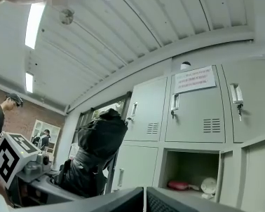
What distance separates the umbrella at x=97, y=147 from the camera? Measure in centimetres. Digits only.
17.0
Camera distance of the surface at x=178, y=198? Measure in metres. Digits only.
0.059
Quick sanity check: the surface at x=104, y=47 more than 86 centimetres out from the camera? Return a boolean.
true
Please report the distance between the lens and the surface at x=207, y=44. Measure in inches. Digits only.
44.3
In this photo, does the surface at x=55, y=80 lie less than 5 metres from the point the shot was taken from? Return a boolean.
true
